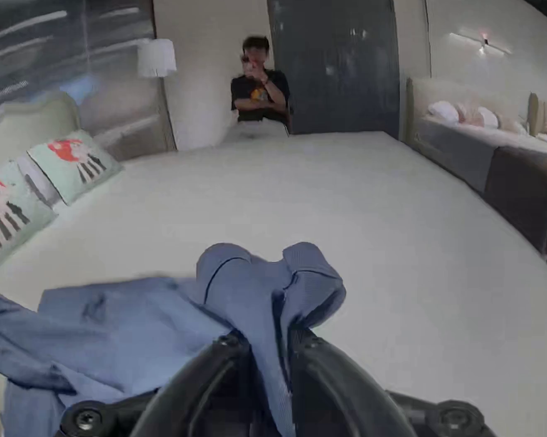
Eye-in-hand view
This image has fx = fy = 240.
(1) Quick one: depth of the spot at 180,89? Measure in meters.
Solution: ~2.431 m
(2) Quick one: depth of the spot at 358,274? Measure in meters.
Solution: ~0.304 m
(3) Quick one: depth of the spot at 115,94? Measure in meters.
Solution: ~1.648 m
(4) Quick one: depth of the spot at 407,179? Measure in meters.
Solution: ~0.573 m
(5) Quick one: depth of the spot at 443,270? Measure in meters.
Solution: ~0.279 m
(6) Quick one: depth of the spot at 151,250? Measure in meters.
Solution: ~0.412 m
